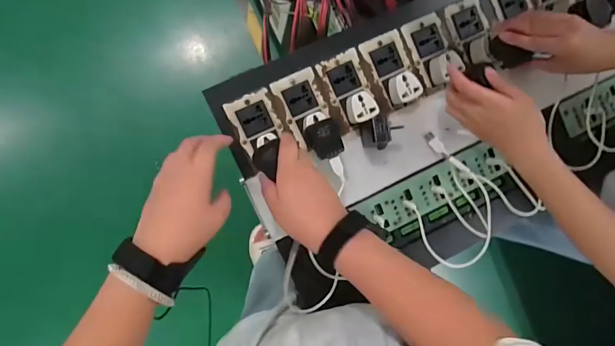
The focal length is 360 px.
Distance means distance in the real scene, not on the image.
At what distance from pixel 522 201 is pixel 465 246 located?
0.344 ft

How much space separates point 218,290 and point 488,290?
1.132 m

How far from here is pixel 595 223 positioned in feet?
1.288

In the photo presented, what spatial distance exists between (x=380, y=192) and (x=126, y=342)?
362 millimetres

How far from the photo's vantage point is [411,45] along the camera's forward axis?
0.528 m

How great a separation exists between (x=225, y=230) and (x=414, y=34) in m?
0.597

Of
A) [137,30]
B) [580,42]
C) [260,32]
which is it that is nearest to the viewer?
[580,42]

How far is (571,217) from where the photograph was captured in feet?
1.358

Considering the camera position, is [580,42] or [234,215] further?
[234,215]

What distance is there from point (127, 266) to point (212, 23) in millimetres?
1366

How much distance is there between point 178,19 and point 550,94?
4.383 ft

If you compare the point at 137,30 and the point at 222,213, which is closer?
the point at 222,213

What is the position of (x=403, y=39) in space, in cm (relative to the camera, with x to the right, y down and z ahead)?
(14.0, -19.5, 52.7)

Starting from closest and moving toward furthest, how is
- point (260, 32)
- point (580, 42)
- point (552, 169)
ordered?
1. point (552, 169)
2. point (580, 42)
3. point (260, 32)

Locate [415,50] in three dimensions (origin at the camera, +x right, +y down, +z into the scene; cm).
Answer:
(15.9, -18.0, 52.9)

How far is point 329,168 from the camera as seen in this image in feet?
1.557

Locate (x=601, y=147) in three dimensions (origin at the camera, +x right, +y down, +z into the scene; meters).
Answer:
(0.431, -0.037, 0.531)

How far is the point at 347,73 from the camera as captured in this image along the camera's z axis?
51.8 centimetres

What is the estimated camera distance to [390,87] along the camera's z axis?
0.526m

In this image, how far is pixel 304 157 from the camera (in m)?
0.430

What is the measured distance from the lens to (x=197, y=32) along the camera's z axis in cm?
146.8

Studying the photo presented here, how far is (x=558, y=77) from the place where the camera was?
52.7 centimetres

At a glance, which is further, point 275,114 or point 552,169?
point 275,114
